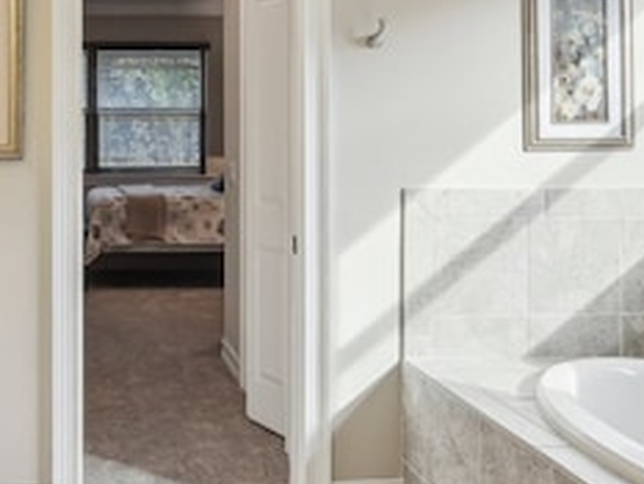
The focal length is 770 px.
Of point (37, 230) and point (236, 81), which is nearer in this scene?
point (37, 230)

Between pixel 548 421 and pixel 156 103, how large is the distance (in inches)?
280

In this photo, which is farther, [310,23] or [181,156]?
[181,156]

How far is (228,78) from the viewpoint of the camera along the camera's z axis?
4319 millimetres

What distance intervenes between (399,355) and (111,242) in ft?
12.2

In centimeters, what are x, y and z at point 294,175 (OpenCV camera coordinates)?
(-11, -24, 274)

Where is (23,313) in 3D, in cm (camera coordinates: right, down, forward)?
(-98, 25, 245)

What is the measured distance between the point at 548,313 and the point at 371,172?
771 millimetres

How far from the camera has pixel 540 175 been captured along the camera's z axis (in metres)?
2.95

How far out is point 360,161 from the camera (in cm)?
274

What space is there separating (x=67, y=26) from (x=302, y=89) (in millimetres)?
820

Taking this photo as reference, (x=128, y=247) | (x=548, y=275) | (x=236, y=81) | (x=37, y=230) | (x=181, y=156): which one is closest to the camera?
(x=37, y=230)

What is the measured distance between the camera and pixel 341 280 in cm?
277

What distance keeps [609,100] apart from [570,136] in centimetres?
19

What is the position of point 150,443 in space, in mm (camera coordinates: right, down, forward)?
(-733, 837, 3300)

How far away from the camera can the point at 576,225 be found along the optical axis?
2.99 m

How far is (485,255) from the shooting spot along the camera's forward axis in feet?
9.52

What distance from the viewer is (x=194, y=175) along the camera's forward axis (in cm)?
875

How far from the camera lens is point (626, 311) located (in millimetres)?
3083

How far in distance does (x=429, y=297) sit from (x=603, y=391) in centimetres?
56

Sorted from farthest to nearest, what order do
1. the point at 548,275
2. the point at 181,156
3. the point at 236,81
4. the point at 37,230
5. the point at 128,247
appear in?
the point at 181,156 > the point at 128,247 > the point at 236,81 > the point at 548,275 > the point at 37,230

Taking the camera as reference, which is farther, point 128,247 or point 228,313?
point 128,247

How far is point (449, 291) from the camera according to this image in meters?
2.88
